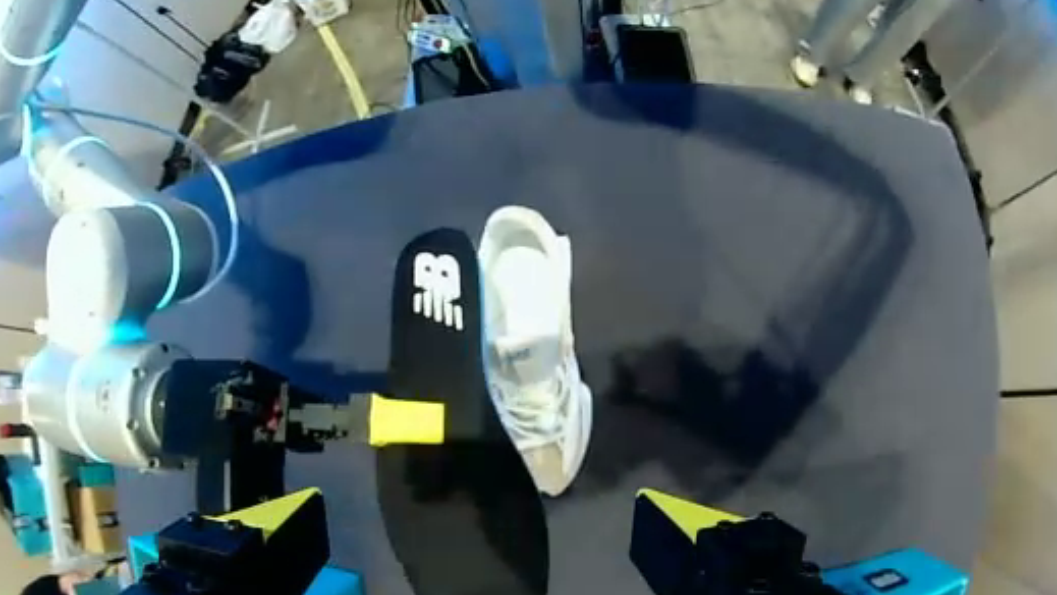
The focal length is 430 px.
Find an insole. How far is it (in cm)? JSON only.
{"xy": [457, 447], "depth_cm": 22.6}
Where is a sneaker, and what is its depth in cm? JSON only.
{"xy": [528, 343], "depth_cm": 30.7}
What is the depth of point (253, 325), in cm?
57.9
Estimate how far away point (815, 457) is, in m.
0.375
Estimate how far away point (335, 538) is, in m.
0.505
